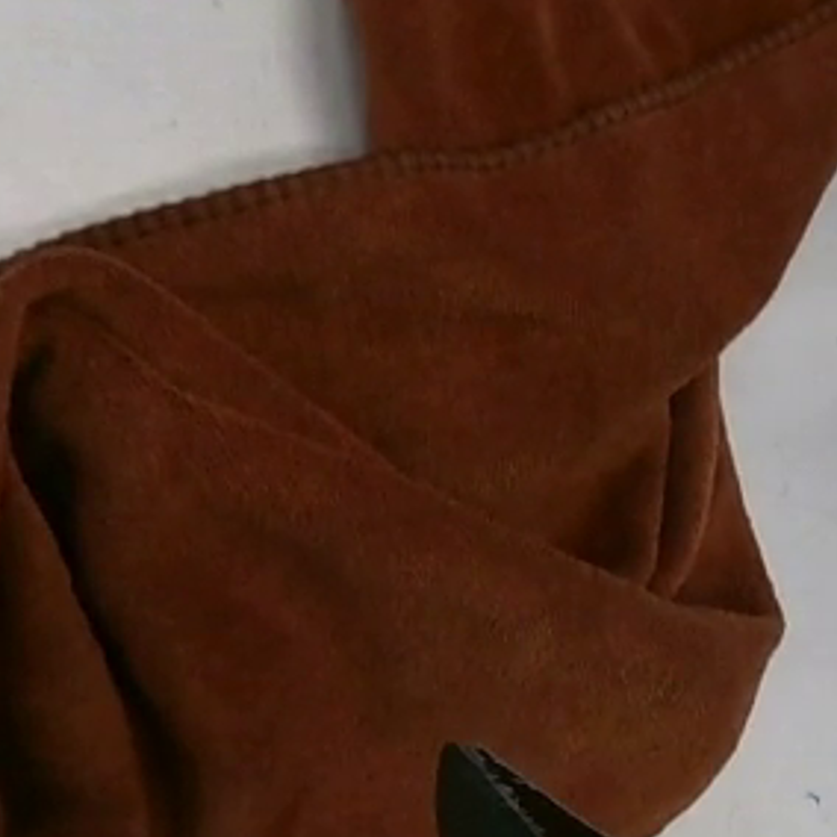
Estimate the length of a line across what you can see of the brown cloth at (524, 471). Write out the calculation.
Actual span ≈ 16.1 cm
Edge pixels: (186, 204), (764, 661)
Span in the image = √((764 − 186)² + (661 − 204)²) = 737 px
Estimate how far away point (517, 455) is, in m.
0.243
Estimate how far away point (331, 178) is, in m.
0.222
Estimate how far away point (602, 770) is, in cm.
25.5
